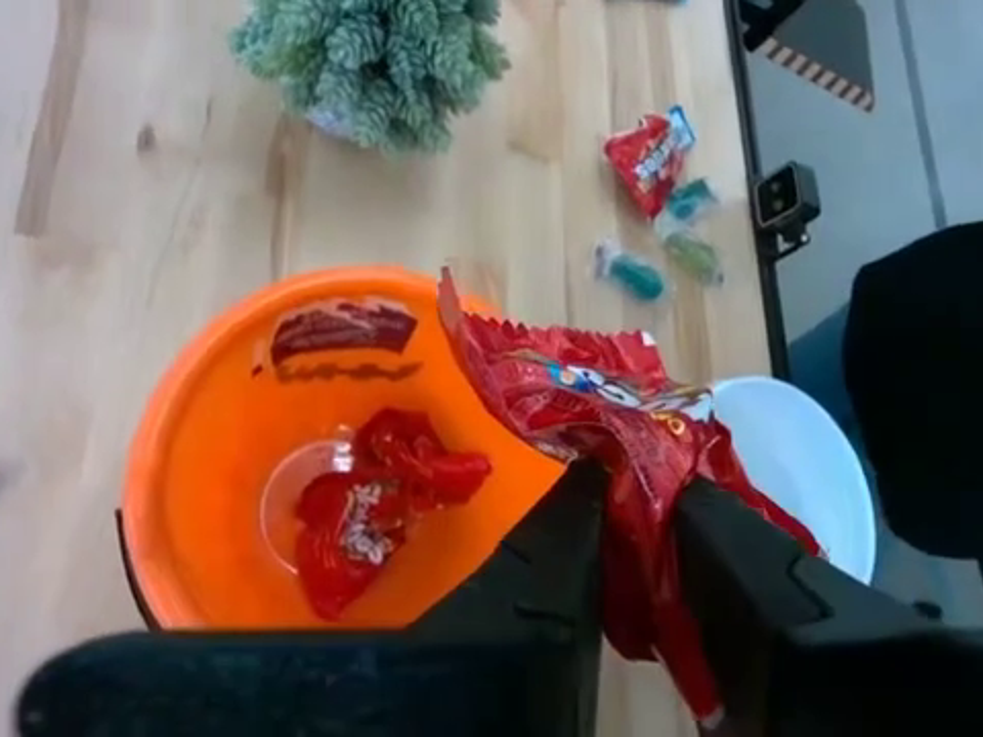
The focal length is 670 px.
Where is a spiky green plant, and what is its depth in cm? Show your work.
Location: (383, 64)
Edge pixels: (254, 75), (500, 75)
Size in the image = 500 - 254 = 246 px
True size ≈ 12.6 cm
Depth = focal length × true size / size in the image = 670 × 12.6 / 246 = 34.3 cm
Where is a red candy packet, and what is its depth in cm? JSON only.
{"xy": [578, 389], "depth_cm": 11.7}
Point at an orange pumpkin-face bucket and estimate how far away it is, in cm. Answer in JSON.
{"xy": [324, 351], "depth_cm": 29.5}
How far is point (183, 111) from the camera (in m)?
0.376
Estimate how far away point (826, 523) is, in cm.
40.3
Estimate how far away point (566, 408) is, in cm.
11.2
